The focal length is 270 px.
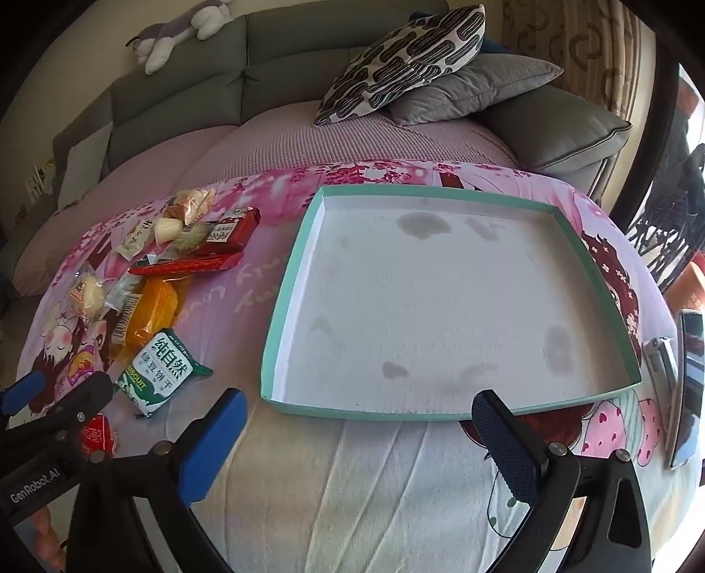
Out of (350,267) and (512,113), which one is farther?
(512,113)

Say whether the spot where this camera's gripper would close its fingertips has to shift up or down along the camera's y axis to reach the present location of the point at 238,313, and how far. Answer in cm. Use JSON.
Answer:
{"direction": "up", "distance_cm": 3.5}

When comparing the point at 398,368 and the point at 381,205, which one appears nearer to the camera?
the point at 398,368

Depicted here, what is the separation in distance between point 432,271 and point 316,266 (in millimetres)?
104

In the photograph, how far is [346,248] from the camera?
255 mm

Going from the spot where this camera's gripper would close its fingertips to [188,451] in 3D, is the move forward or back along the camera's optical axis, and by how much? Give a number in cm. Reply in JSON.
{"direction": "back", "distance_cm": 6.6}

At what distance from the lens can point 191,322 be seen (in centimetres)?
21.9

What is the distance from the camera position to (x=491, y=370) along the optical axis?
0.18 meters

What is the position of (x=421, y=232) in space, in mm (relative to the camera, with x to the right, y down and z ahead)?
(65, -80, 263)

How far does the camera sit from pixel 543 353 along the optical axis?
179 mm

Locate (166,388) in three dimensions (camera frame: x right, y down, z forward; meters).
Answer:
(-0.143, 0.058, 0.161)

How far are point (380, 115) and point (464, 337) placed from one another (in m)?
0.51

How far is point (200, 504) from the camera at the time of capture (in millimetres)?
130

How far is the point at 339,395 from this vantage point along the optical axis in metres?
0.17

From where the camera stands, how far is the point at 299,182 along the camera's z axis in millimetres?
338

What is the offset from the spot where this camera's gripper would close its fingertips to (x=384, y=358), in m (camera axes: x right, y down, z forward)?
(0.018, -0.004, 0.060)

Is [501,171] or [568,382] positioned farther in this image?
[501,171]

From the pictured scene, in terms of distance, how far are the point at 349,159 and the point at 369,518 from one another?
1.504 ft

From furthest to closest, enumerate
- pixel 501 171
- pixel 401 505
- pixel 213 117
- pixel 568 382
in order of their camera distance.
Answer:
pixel 213 117 → pixel 501 171 → pixel 568 382 → pixel 401 505

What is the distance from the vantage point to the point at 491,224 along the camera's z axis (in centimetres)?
27.0

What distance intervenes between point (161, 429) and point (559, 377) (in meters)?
0.32

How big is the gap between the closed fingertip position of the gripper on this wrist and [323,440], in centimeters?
6.0

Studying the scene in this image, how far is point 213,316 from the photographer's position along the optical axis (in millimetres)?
221

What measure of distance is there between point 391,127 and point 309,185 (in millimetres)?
246

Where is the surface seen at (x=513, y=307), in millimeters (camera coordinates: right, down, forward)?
(134, -3, 205)

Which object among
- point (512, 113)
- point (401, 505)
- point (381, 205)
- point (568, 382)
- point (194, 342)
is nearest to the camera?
point (401, 505)

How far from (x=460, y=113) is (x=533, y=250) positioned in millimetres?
383
